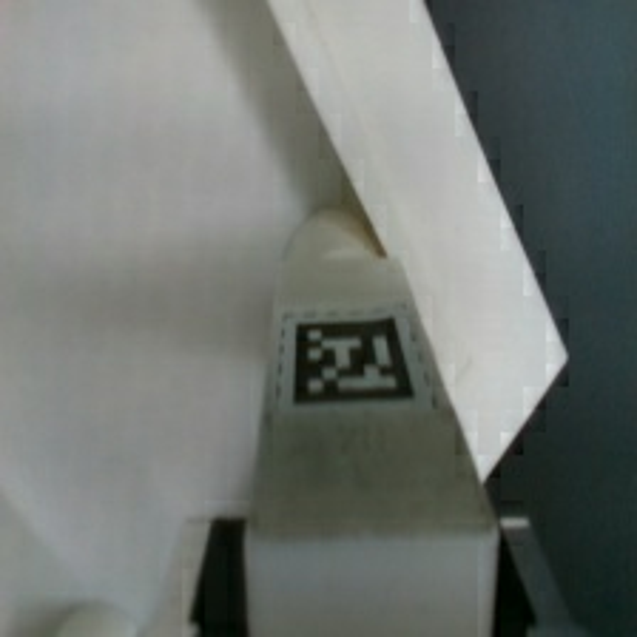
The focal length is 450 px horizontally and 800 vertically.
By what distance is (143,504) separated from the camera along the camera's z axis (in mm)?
155

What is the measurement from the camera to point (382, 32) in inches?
4.08

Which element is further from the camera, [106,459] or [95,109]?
[106,459]

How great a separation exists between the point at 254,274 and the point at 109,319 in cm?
4.6

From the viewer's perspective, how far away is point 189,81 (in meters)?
0.127

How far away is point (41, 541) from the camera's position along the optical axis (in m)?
0.154

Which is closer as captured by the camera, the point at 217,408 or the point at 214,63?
the point at 214,63

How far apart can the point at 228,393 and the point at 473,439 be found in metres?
0.077

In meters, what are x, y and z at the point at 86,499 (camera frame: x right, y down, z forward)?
(-0.080, 0.035, 0.153)

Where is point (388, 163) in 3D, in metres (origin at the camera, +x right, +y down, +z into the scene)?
(0.016, -0.021, 0.110)

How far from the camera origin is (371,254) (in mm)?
116

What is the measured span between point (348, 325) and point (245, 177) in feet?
0.190

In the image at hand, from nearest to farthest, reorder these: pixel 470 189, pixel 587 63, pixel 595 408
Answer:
pixel 470 189, pixel 587 63, pixel 595 408

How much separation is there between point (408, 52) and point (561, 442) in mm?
110

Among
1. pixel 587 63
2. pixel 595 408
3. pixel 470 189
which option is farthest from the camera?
pixel 595 408

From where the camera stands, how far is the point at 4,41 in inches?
4.77

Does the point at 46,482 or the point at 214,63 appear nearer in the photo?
the point at 214,63

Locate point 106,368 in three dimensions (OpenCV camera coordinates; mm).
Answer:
(-69, 10, 144)

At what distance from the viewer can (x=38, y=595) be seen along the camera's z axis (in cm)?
15.9

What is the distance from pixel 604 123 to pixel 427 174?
7.2 cm

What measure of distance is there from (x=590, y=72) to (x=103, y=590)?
0.189 metres

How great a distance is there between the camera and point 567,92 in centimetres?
13.9

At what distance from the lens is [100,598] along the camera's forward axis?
16.2 centimetres
